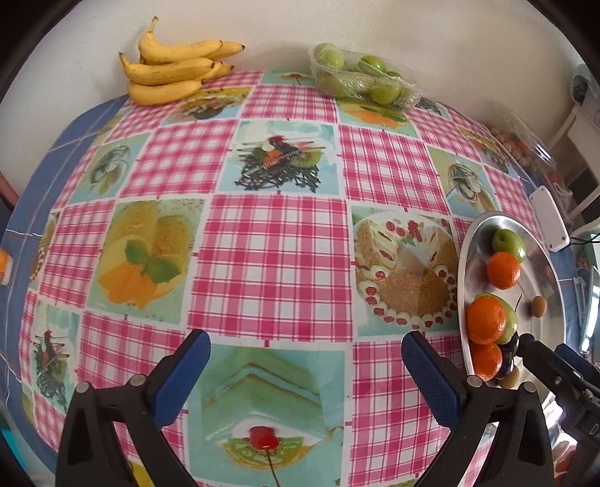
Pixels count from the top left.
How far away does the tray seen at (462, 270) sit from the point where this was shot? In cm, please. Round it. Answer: 15 cm.
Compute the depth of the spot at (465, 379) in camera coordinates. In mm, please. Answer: 63 mm.
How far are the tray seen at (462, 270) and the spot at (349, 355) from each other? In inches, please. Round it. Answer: 4 in.
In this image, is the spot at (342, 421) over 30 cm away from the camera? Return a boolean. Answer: False
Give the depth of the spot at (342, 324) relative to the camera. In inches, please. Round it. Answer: 6 in.
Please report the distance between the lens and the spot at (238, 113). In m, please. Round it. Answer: 0.25 m.
